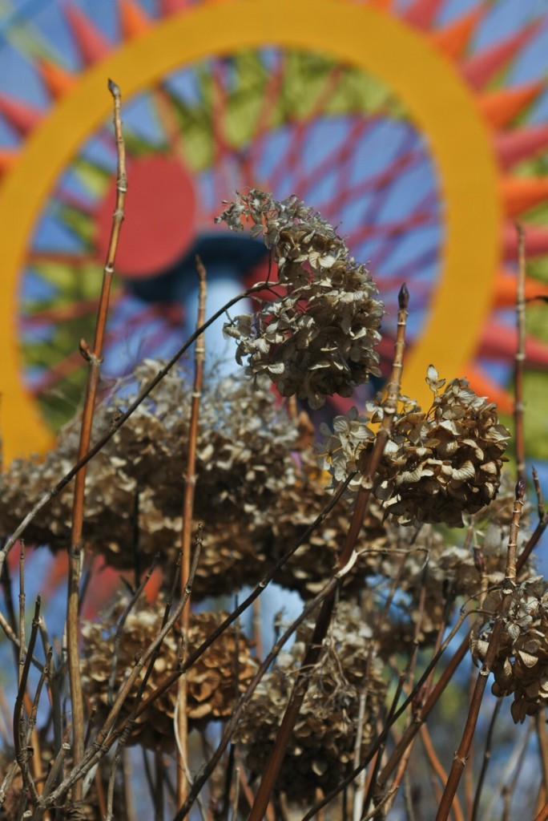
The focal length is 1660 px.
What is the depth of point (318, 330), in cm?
115.8
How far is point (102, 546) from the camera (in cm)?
138.5
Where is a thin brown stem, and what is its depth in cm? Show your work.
Position in the image: (81, 450)
Opposite edges: (76, 799), (115, 86)
Apparent size = √((115 − 76)² + (799 − 86)²) = 714 px
True size ≈ 51.6 cm
Distance from the camera = focal length × true size / apparent size = 1660 × 51.6 / 714 = 120.0 cm
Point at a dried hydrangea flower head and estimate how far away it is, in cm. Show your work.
Position in the image: (307, 305)
Opposite edges: (271, 195), (333, 394)
Apparent size = √((333 − 271)² + (394 − 195)²) = 208 px
True size ≈ 14.6 cm
Distance from the camera = focal length × true size / apparent size = 1660 × 14.6 / 208 = 116.5 cm
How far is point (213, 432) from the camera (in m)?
1.354
